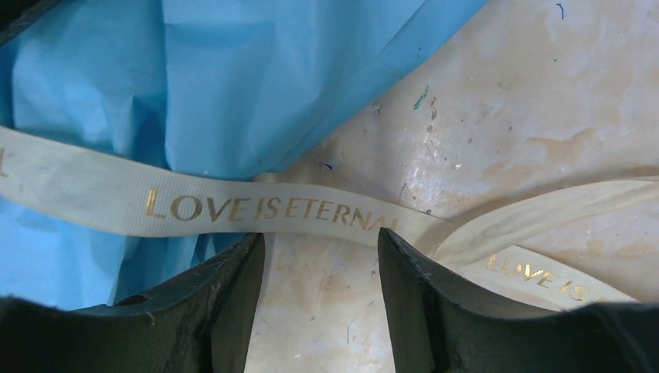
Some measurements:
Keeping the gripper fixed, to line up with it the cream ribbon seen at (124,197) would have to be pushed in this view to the right.
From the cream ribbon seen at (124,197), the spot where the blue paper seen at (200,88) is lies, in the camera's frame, 2.4 cm to the right, 3.3 cm up and 0.2 cm back.
